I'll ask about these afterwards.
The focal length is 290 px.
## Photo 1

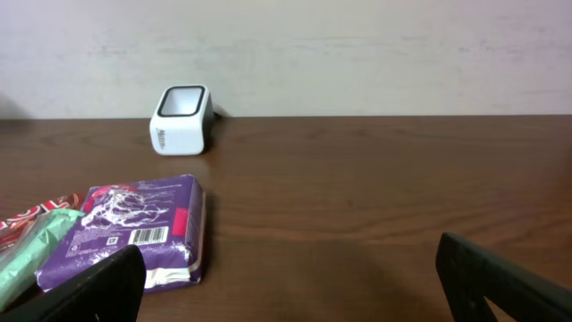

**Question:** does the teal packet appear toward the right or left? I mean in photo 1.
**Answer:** left

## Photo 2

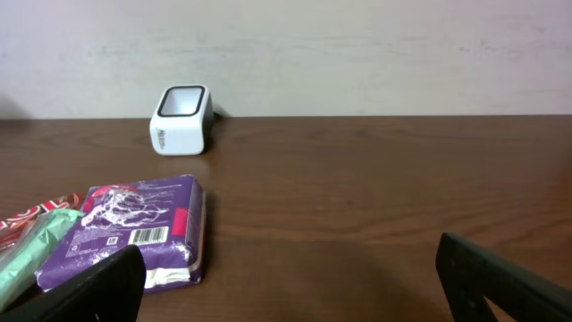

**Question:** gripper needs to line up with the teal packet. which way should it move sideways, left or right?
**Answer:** left

